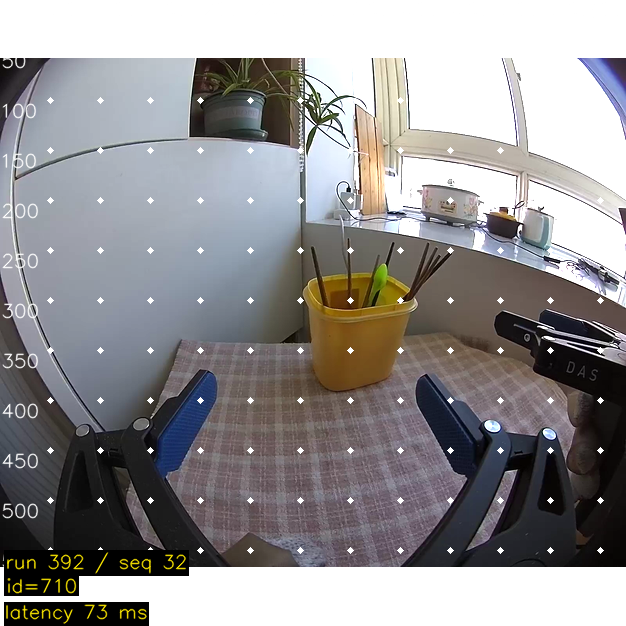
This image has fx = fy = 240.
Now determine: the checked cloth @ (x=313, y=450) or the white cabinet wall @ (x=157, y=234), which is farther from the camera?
It's the white cabinet wall.
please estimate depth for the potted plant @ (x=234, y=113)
Roughly 328 millimetres from the viewpoint.
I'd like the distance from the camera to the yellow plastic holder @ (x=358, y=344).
Its depth is about 277 millimetres.
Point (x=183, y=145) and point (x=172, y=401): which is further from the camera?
Farther: point (x=183, y=145)
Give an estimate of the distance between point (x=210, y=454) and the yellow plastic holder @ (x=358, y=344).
Around 217 millimetres, point to point.
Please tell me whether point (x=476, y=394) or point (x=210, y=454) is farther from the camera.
Looks like point (x=476, y=394).
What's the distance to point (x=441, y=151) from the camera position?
That's 798 millimetres.
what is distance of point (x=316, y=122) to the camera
That's 322 millimetres.
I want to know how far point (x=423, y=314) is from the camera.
Somewhere near 490 millimetres.
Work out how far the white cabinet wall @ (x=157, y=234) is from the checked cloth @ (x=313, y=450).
~358 millimetres
